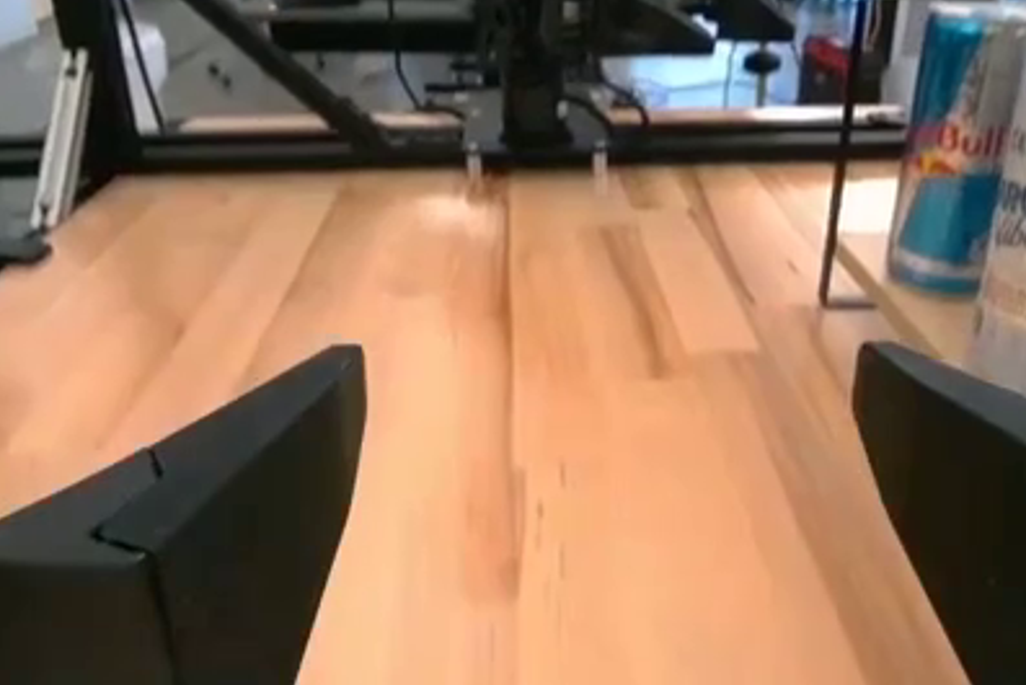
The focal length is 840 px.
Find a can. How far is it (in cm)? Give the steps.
Pixel: (980, 32)
Edges: (924, 287), (985, 4)
Size in pixels = sqrt((985 - 924)**2 + (287 - 4)**2) = 289 px
Real size ~ 13.4 cm
Distance = focal length * real size / size in pixels = 840 * 13.4 / 289 = 38.9 cm
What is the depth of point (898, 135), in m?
0.752
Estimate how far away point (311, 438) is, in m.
0.085
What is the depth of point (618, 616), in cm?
29.0
